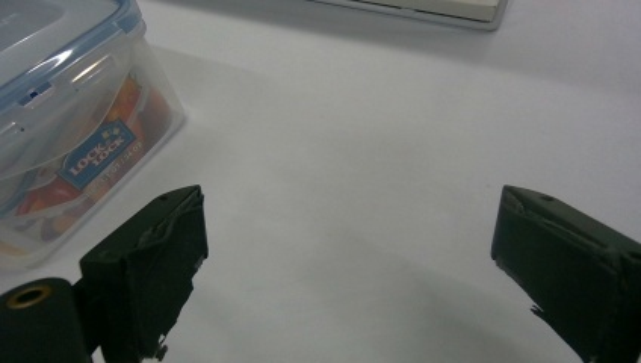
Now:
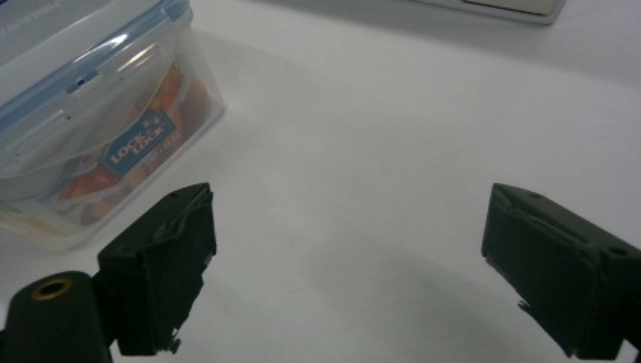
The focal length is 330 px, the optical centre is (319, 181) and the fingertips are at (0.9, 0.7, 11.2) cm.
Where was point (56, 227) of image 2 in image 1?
[14, 245]
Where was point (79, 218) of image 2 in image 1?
[39, 234]
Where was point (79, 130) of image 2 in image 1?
[34, 142]
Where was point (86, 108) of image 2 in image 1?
[41, 119]
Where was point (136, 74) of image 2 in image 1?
[92, 85]
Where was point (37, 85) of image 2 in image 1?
out of view
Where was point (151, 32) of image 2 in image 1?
[104, 44]
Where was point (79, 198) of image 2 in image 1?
[38, 213]
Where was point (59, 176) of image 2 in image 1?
[16, 190]
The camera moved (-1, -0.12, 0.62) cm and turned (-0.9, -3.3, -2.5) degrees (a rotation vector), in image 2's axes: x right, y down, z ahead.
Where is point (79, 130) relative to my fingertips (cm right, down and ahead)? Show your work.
In image 1: (34, 142)
Lens distortion: small, but the point shifts too little to triangulate reliably
Depth ≈ 13.2 cm
Right of the camera = (x − centre x) × depth ÷ focal length = (79 − 319) × 13.2 ÷ 330 = -9.6 cm
Down from the camera = (y − centre y) × depth ÷ focal length = (130 − 181) × 13.2 ÷ 330 = -2.0 cm
From the fingertips = (right, down, depth) − fingertips = (-9.6, -2.0, 13.2) − (0.9, 0.7, 11.2) = (-10.5, -2.7, 2.0) cm
Would closing now pinch that exact spot? no
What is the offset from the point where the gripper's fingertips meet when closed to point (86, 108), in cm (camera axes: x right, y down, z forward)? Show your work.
In image 1: (41, 119)
Lens distortion: small, but the point shifts too little to triangulate reliably
Depth ≈ 13.0 cm
Right of the camera = (x − centre x) × depth ÷ focal length = (86 − 319) × 13.0 ÷ 330 = -9.2 cm
Down from the camera = (y − centre y) × depth ÷ focal length = (108 − 181) × 13.0 ÷ 330 = -2.9 cm
From the fingertips = (right, down, depth) − fingertips = (-9.2, -2.9, 13.0) − (0.9, 0.7, 11.2) = (-10.1, -3.6, 1.8) cm
Would closing now pinch that exact spot? no
